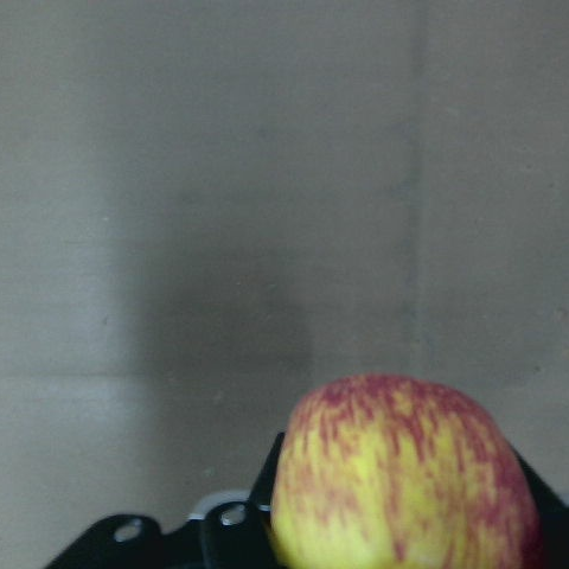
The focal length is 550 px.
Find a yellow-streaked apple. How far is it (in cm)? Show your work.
Pixel: (401, 477)
Edge pixels: (277, 471), (522, 471)
Size in the image = 522 - 277 = 245 px
Real size: about 5.0 cm
Depth = focal length * real size / size in the image = 550 * 5.0 / 245 = 11.2 cm
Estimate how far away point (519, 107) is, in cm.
17.9
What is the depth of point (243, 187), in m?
0.187
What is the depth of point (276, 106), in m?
0.181
